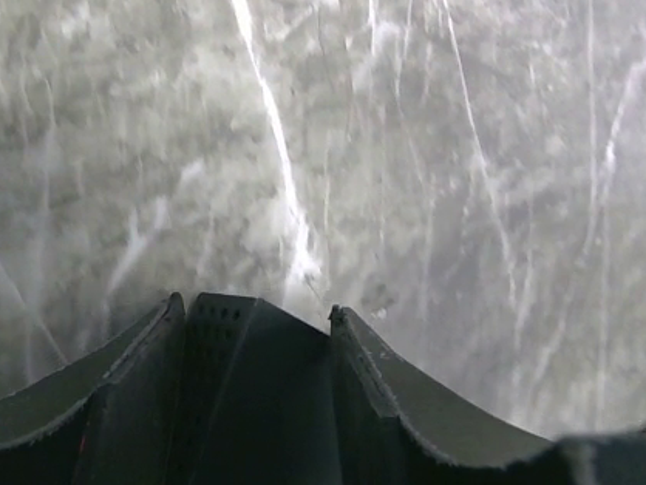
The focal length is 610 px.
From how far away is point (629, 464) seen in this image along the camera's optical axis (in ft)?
0.110

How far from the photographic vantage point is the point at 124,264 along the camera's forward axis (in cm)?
14.2

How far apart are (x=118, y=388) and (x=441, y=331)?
17.0 cm

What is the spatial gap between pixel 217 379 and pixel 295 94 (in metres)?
0.089

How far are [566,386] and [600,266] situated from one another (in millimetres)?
78

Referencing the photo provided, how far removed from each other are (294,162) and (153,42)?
55 mm

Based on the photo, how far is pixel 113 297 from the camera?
140mm

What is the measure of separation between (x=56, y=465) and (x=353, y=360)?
0.056 metres

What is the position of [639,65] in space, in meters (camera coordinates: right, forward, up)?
(0.208, 0.411, 0.117)

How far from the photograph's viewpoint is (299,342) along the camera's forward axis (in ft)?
0.511

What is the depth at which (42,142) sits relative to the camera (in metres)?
0.128

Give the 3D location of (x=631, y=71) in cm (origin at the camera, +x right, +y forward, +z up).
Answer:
(19.8, 40.1, 11.0)

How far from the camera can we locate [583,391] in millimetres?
343

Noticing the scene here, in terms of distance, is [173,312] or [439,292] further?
[439,292]

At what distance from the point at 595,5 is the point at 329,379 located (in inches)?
11.95

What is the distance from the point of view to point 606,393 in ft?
1.205

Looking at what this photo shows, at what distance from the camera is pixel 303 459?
15.5 centimetres

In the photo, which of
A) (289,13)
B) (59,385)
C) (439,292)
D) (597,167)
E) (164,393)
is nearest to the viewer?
(59,385)

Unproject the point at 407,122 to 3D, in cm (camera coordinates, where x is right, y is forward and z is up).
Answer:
(3.1, 22.5, 4.4)

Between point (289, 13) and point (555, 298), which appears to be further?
point (555, 298)

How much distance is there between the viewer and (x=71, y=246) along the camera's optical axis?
0.435 ft

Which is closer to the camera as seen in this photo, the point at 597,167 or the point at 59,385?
the point at 59,385

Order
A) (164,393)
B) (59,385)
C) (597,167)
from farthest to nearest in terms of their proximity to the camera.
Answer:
(597,167)
(164,393)
(59,385)
